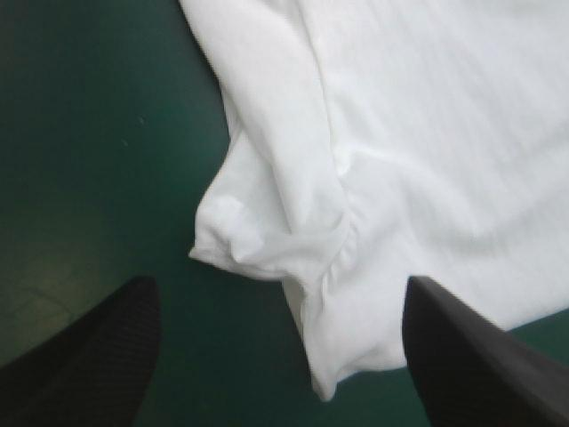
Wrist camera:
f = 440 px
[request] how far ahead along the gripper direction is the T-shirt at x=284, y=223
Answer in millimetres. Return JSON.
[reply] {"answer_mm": 104}
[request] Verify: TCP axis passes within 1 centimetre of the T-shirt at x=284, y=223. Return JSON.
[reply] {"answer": false}
